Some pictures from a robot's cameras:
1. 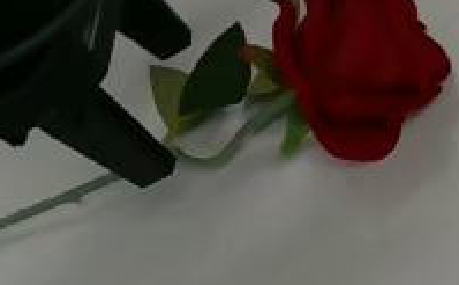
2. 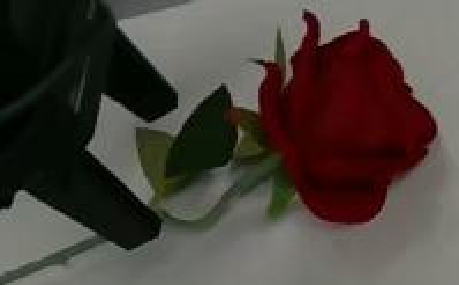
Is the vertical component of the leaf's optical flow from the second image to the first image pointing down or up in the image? Up.
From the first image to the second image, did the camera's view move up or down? Up.
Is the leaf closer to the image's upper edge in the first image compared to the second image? Yes.
